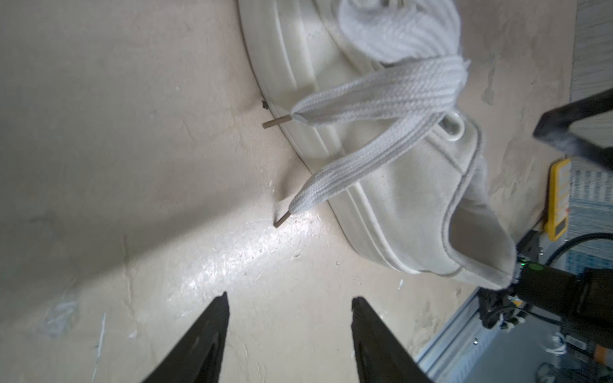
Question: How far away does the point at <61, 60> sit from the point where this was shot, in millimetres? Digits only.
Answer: 86

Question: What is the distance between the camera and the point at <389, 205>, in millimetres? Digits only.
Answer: 133

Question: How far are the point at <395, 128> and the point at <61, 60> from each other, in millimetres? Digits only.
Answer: 150

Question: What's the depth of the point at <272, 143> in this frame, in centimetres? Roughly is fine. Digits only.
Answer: 15

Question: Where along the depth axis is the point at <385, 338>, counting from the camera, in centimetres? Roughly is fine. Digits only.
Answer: 7

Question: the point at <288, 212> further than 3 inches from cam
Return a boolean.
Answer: True

